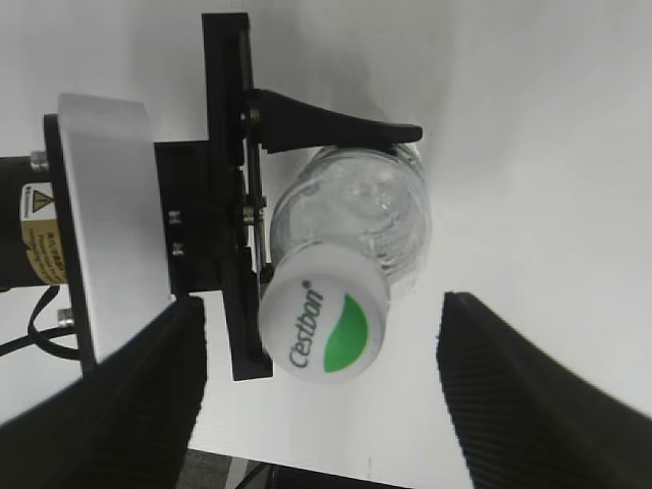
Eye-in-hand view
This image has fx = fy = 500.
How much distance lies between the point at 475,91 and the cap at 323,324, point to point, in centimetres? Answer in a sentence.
The segment joining the point at 475,91 and the cap at 323,324 has a length of 20.7 cm.
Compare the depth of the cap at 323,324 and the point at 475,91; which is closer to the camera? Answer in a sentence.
From the camera's viewpoint, the closer of the cap at 323,324 and the point at 475,91 is the cap at 323,324.
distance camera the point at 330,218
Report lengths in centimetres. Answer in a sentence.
The point at 330,218 has a depth from the camera of 18.6 cm.
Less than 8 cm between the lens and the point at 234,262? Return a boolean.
False
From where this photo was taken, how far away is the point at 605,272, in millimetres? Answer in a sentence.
The point at 605,272 appears at a camera distance of 287 mm.
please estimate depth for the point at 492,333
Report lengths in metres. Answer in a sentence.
Looking through the camera, the point at 492,333 is about 0.096 m away.
